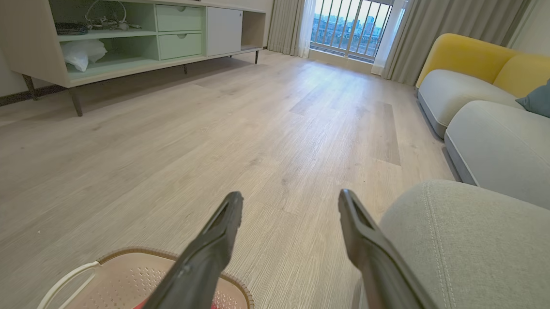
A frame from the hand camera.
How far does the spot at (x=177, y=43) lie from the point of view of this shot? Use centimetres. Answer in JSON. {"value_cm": 148.9}
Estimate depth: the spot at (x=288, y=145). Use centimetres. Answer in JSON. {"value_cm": 118.2}
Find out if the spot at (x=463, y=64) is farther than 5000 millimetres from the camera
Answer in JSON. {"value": false}
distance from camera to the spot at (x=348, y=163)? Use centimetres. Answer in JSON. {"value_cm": 113.3}
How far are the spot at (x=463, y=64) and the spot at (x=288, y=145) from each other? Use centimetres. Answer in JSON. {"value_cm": 228.0}
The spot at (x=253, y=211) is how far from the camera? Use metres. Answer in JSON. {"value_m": 0.774}
